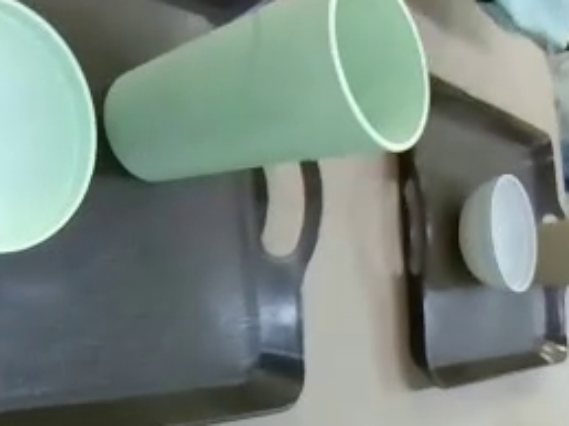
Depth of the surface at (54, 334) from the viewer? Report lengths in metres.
Approximately 0.44m.

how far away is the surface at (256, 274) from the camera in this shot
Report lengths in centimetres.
Around 60cm.

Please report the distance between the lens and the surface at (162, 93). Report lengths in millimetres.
It's about 446mm away.

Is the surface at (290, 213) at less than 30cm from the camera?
No.

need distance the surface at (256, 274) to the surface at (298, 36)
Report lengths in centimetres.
About 26cm, straight-line.

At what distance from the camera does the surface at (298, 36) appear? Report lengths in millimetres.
Looks like 383mm.

